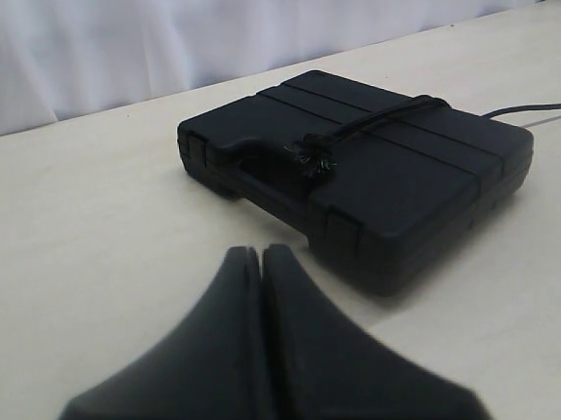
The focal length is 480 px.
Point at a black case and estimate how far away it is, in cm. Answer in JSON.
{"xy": [406, 187], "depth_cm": 35.7}
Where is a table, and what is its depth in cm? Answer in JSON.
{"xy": [64, 236], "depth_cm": 43.8}
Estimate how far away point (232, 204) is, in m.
0.460
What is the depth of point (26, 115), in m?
0.614
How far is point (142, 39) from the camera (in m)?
0.632
